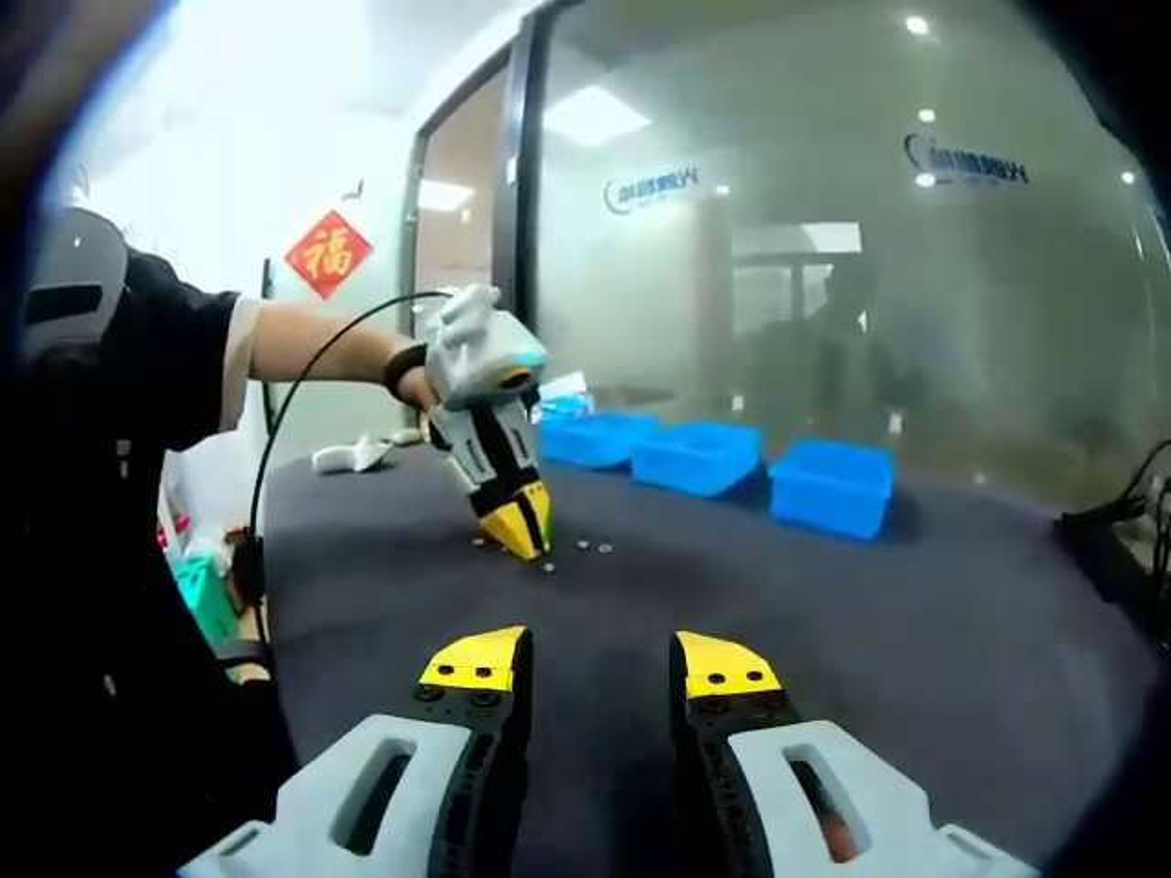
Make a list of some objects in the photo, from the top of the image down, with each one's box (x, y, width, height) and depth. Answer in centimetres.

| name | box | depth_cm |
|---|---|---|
| blue plastic bin | [540, 413, 117, 55] | 51.0 |
| blue plastic bin | [631, 423, 130, 75] | 39.9 |
| blue plastic bin | [768, 439, 127, 101] | 28.9 |

